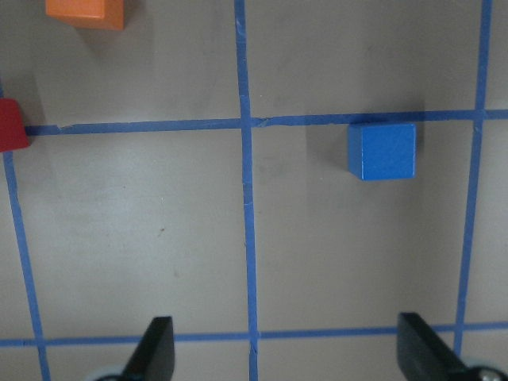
Q1. Robot, is the red block at 13,135 under 0.6 m from your finger tips? Return a boolean.
A1. true

